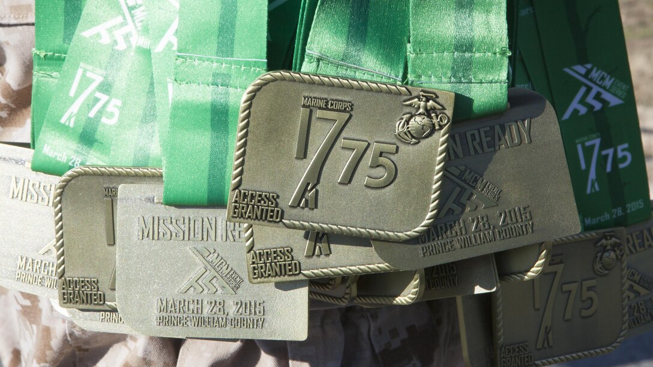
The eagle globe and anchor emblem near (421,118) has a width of 2.1 cm.
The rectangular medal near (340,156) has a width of 7.8 cm.
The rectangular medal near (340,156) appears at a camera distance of 34.6 cm.
